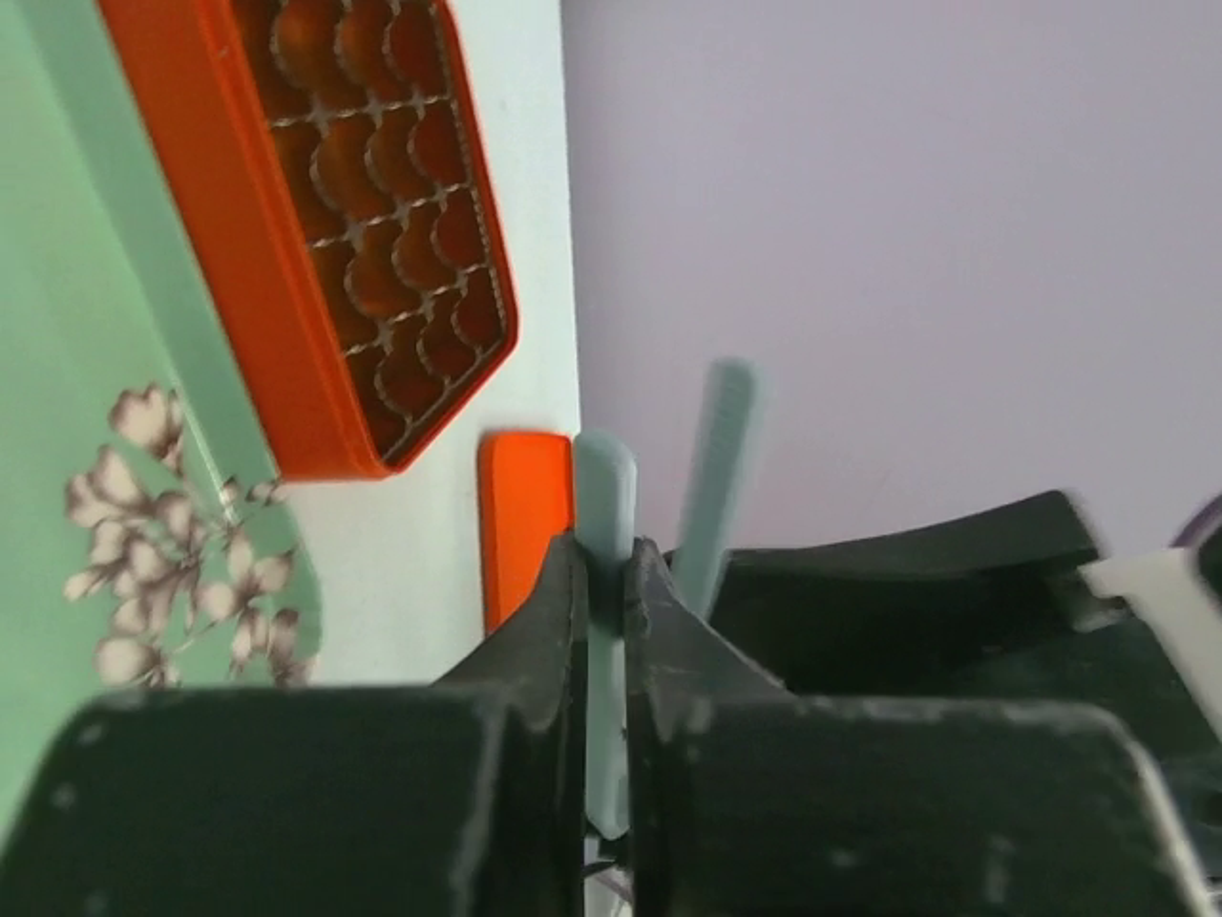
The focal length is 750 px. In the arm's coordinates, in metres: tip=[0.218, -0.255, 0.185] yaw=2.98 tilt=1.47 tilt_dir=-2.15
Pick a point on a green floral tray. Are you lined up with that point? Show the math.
Green floral tray: at (155, 564)
Spot straight below the gripper: left of the picture
Gap right in the picture ≈ 0.060 m
Gap up in the picture ≈ 0.011 m
Picture right, in the arm's axes = (cos(yaw), sin(yaw)) = (cos(2.98), sin(2.98)) = (-0.987, 0.161)
Picture up, in the arm's axes = (-sin(yaw), cos(yaw)) = (-0.161, -0.987)
Move = gap right * picture right + gap up * picture up = 0.060 * (-0.987, 0.161) + 0.011 * (-0.161, -0.987) = (-0.061, -0.001) m
Target = tip + move = (0.218, -0.255) + (-0.061, -0.001) = (0.157, -0.256) m
Length of the move = sqrt((-0.061)^2 + (-0.001)^2) = 0.061 m
Lined up (within 0.02 m)? 0.061 >= 0.02, so no
